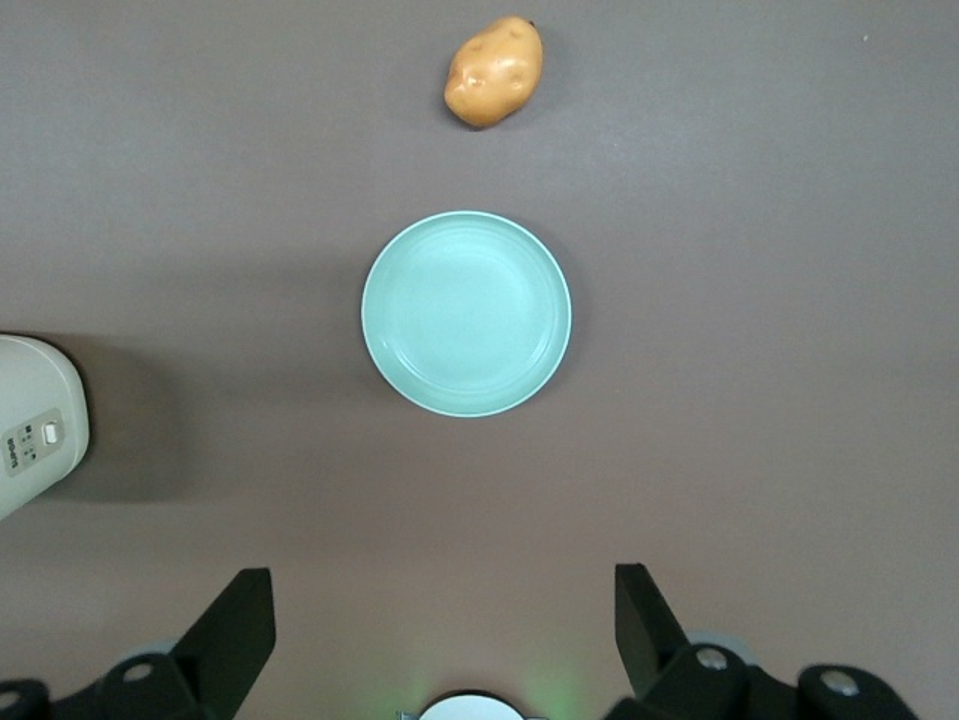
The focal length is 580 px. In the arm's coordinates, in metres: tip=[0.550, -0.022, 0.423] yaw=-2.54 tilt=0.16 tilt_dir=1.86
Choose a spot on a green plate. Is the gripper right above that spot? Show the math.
Green plate: pixel (466, 314)
Spot straight below the gripper: (498, 296)
Offset right in the picture ~ -0.031 m
Offset up in the picture ~ -0.017 m
Picture right, in the arm's axes = (cos(yaw), sin(yaw)) = (cos(-2.54), sin(-2.54)) = (-0.824, -0.566)
Picture up, in the arm's axes = (-sin(yaw), cos(yaw)) = (0.566, -0.824)
Move = offset right * picture right + offset up * picture up = -0.031 * (-0.824, -0.566) + (-0.017) * (0.566, -0.824) = (0.016, 0.032) m
Goal = tip + move = (0.550, -0.022) + (0.016, 0.032) = (0.566, 0.010) m
Length of the move = sqrt(0.016**2 + 0.032**2) = 0.036 m
Lined up (within 0.02 m)? 0.036 >= 0.02, so no
